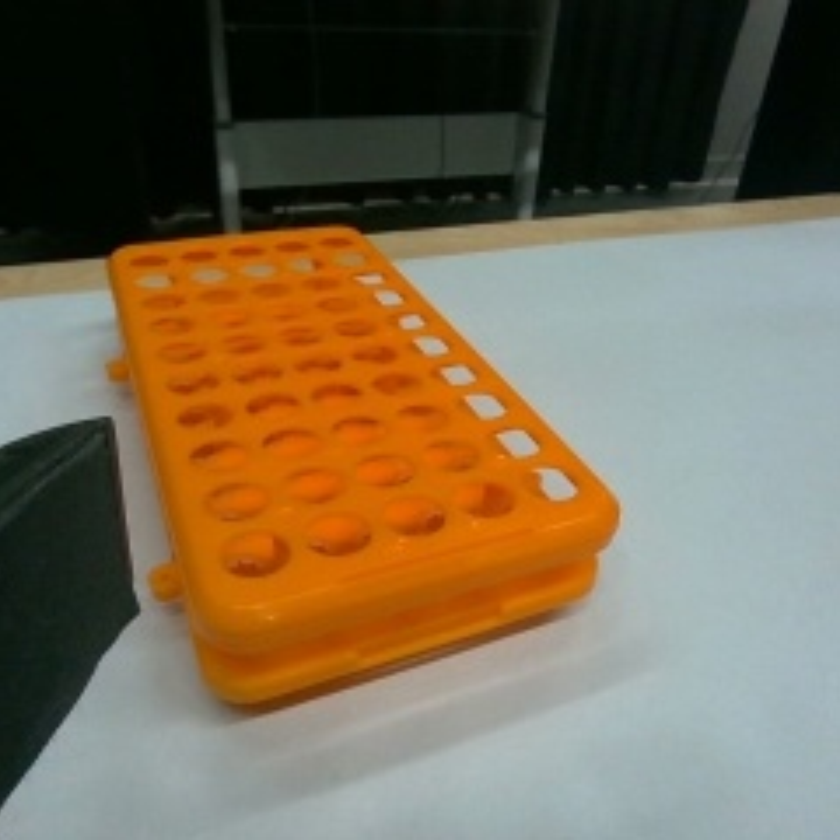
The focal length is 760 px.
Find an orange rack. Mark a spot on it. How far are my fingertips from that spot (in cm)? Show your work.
Where the fingertips would meet: at (492, 471), depth: about 11.4 cm
Orange rack: at (393, 516), depth: about 22.2 cm
Ahead = object depth - fingertip depth = 22.2 - 11.4 = 10.8 cm
Right of the fingertips: about -1.9 cm
Down from the fingertips: about 2.0 cm
Straight-line distance = sqrt(ahead^2 + right^2 + down^2) = sqrt(10.8^2 + (-1.9)^2 + 2.0^2) = 11.1 cm
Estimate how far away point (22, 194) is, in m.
1.78
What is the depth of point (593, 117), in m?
2.44
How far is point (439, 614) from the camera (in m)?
0.22
